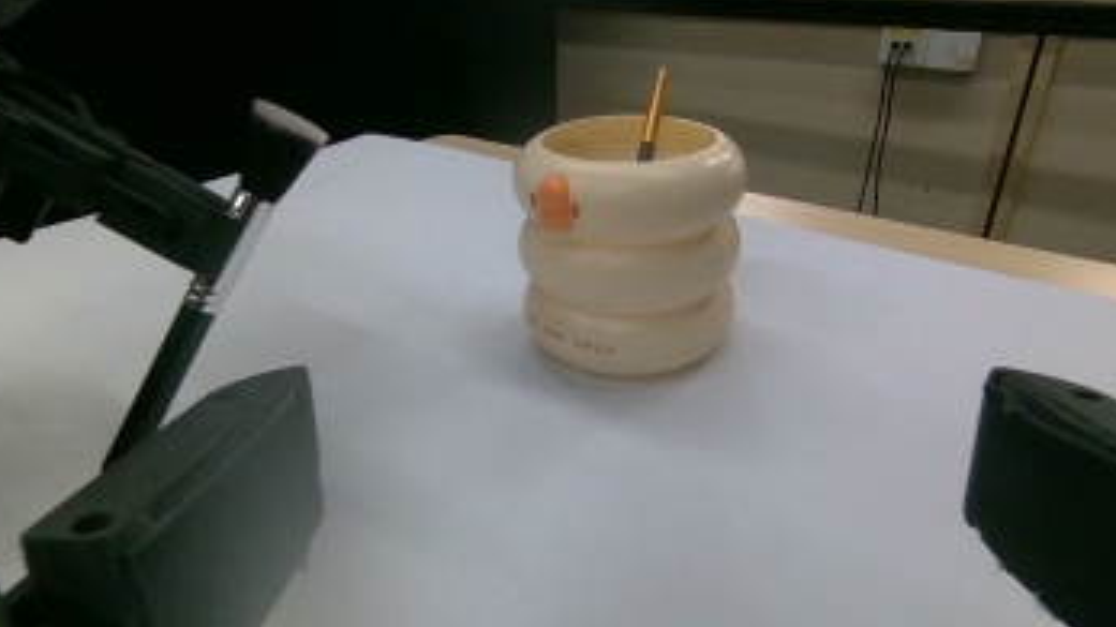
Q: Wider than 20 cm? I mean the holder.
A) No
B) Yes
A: A
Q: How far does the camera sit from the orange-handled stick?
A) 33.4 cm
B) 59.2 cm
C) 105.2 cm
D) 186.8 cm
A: A
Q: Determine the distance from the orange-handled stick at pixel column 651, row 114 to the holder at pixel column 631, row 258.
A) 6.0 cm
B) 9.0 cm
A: B
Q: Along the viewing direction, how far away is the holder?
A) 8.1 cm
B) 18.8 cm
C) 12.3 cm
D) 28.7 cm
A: D
